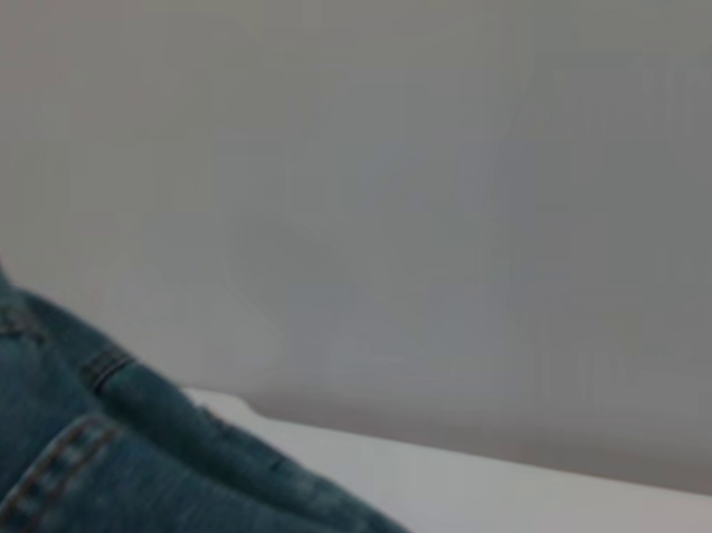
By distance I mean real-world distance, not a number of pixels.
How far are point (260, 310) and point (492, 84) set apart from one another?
8.47 inches

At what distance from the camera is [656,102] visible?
30.7 centimetres

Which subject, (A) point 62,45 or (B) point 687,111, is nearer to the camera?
(B) point 687,111

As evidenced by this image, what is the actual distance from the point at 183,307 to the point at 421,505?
0.776ft

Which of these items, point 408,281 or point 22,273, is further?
point 22,273

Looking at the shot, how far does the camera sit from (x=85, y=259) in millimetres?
531

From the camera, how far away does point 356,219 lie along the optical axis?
0.403 meters

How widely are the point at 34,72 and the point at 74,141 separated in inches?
2.27

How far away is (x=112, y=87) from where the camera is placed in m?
0.467

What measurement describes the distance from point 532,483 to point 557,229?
0.433 feet

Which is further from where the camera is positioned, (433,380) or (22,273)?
(22,273)

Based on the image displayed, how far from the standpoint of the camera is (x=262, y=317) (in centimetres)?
46.0

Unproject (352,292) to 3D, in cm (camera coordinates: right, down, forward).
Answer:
(-0.2, 1.6, 41.8)

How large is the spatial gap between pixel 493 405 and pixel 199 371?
22.6 centimetres

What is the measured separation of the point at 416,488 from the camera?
358 millimetres

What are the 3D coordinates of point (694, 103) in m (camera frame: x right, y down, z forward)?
(0.149, -0.072, 0.299)

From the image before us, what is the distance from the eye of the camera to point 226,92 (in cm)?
42.2

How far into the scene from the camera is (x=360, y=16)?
0.368 metres

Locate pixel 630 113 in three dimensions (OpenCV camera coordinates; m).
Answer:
(0.127, -0.071, 0.313)

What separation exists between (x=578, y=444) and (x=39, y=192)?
0.430 metres

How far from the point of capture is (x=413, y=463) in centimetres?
38.6
